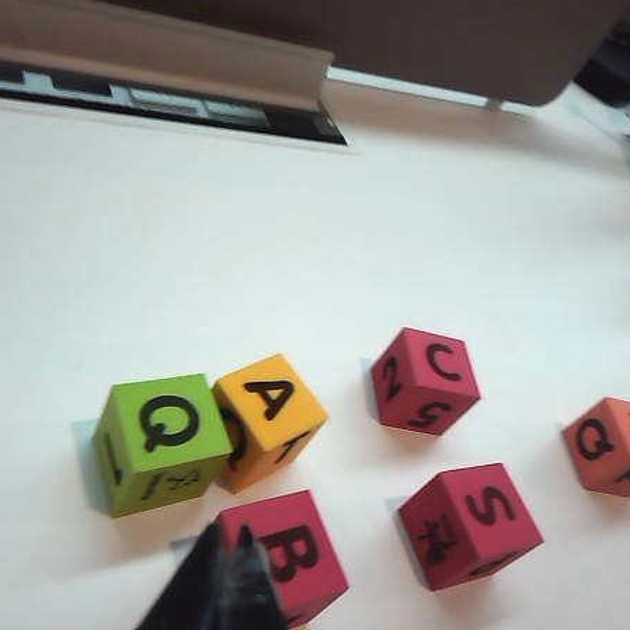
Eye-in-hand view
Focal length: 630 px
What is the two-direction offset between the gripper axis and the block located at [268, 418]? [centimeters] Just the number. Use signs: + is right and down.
-0.4, 14.9
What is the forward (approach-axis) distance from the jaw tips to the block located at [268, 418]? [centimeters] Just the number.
20.7
